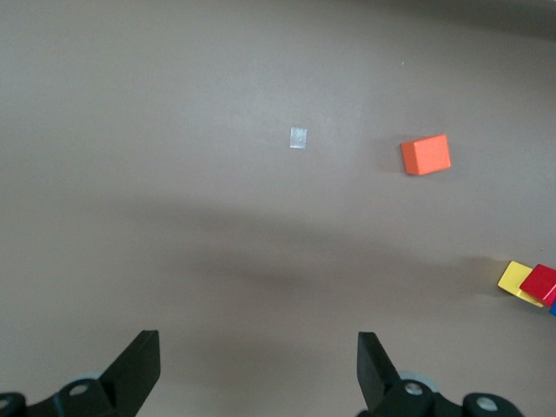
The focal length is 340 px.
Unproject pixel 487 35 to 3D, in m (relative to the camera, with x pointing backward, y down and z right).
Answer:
(-0.511, -0.271, 0.317)

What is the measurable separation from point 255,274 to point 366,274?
0.604 feet

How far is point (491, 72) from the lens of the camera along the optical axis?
520mm

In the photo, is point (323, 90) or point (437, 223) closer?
point (323, 90)

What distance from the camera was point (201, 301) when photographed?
1.822 ft

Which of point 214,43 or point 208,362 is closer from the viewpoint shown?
point 214,43

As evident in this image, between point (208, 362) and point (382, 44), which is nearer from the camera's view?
point (382, 44)

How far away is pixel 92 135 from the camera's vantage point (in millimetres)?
503

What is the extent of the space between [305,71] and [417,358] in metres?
0.521

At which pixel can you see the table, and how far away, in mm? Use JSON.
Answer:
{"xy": [259, 347], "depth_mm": 574}

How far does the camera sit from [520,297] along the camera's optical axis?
21.02 inches

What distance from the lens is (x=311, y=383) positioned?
591mm

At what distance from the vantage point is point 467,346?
0.595m

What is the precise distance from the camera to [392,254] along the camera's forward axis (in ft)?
1.836

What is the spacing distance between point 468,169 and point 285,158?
29.9 centimetres

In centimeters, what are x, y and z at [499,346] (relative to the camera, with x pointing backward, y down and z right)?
(-59.9, 24.1, 39.4)

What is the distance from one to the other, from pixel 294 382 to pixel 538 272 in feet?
1.433

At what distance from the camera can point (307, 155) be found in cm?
52.6
